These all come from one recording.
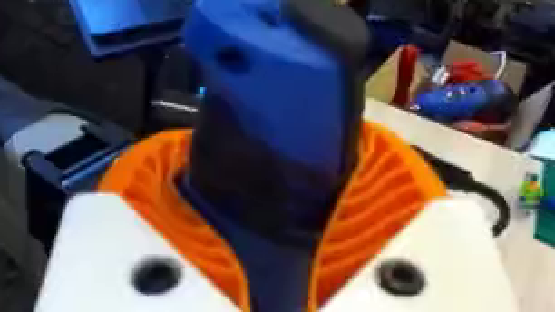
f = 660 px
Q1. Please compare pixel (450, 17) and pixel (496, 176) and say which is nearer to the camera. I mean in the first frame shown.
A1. pixel (496, 176)

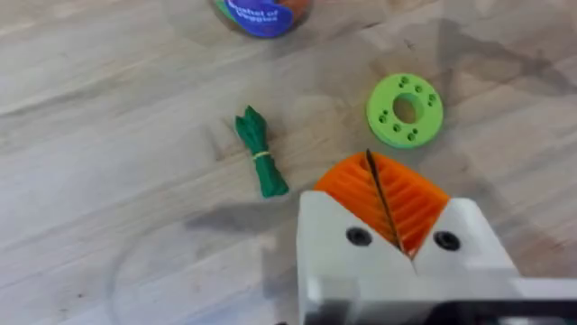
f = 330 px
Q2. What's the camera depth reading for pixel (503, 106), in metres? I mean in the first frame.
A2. 1.09 metres

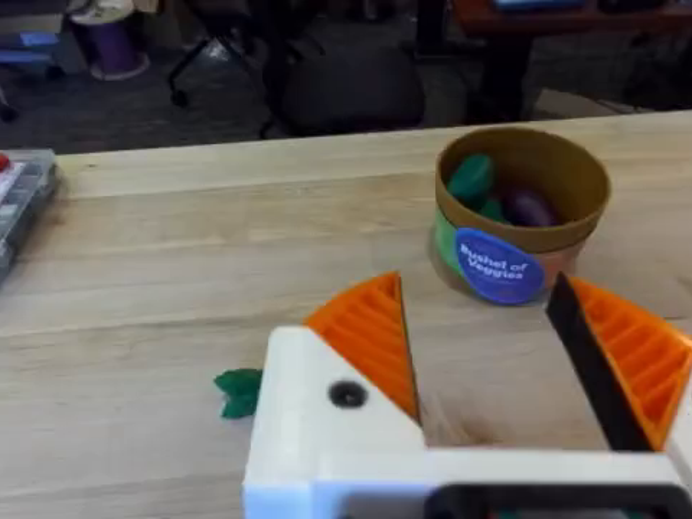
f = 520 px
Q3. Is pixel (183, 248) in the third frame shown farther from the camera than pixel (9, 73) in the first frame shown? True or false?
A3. false

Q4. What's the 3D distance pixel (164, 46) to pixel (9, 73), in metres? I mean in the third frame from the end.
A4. 1.61 metres

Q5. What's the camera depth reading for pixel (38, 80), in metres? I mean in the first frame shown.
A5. 2.38 metres

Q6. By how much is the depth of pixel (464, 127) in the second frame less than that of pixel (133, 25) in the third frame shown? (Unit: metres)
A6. 1.62 metres

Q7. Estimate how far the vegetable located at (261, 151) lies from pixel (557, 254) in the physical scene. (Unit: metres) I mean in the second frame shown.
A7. 0.38 metres

